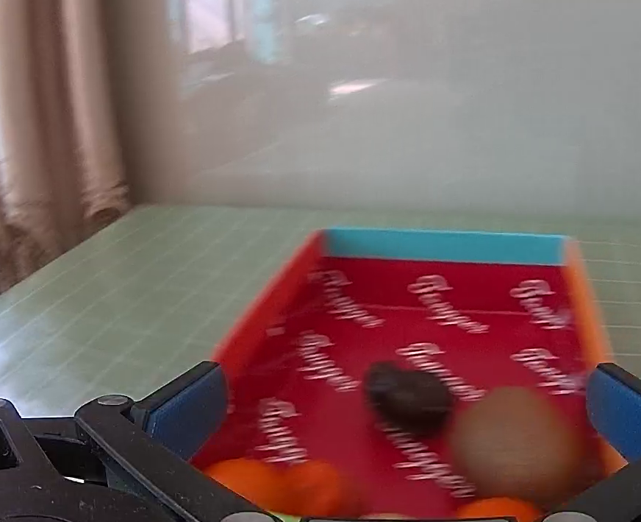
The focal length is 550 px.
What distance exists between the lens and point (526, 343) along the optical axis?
1.053 feet

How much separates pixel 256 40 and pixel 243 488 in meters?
0.526

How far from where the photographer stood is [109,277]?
0.473 metres

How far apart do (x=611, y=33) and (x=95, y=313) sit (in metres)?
0.532

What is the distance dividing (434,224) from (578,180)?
163 millimetres

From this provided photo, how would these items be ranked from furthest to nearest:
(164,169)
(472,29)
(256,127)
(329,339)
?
(164,169) → (256,127) → (472,29) → (329,339)

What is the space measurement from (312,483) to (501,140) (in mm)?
435

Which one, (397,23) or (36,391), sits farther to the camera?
(397,23)

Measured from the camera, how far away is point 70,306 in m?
0.426

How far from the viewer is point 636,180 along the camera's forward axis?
1.624 ft

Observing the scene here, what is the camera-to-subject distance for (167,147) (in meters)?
0.690

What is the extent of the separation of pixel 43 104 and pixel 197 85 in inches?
8.08

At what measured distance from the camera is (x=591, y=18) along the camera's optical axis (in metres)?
0.453

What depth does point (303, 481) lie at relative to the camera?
0.210m

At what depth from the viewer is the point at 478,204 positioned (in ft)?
1.872

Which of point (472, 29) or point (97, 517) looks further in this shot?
point (472, 29)

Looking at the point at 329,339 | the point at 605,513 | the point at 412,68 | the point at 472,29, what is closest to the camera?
the point at 605,513

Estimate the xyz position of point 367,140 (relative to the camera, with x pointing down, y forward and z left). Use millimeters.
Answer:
(-131, 591, -50)

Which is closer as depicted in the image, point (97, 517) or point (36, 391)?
point (97, 517)

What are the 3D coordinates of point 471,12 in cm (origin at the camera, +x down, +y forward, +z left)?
(-24.9, 49.8, -14.6)

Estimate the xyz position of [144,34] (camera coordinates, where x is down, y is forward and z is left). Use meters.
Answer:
(-0.284, 0.642, 0.236)

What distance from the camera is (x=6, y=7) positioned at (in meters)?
0.531

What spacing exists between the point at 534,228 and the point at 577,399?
251 mm
